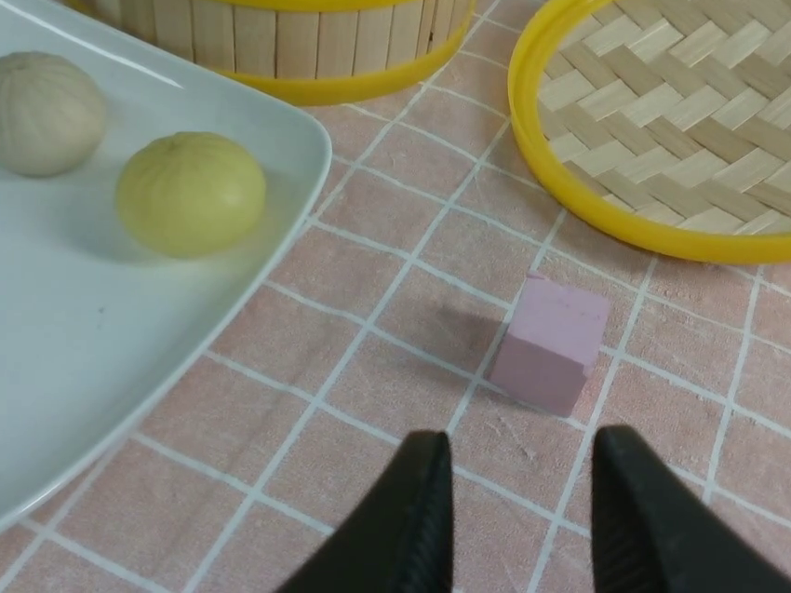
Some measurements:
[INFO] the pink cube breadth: 34 mm
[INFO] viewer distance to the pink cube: 305 mm
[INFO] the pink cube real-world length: 47 mm
